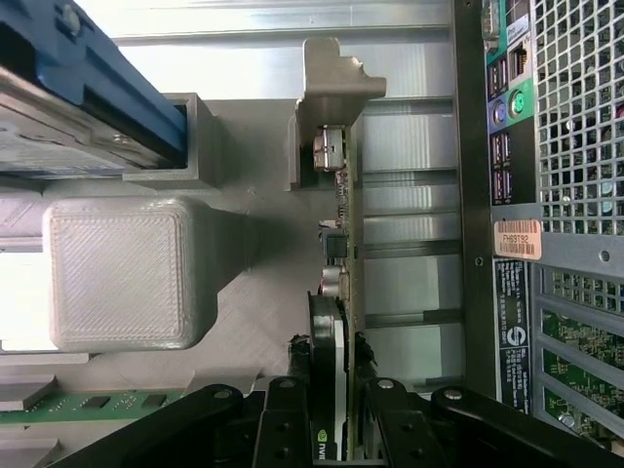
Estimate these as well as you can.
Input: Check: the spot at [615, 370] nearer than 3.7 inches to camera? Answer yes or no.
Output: No.
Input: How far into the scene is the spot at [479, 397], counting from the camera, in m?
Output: 0.098 metres.
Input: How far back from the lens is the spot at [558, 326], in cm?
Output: 20.4 centimetres.
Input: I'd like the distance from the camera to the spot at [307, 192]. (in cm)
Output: 21.1 centimetres.
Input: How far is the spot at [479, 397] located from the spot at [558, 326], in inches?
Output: 5.4 inches.
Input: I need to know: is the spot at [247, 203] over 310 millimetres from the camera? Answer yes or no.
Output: No.
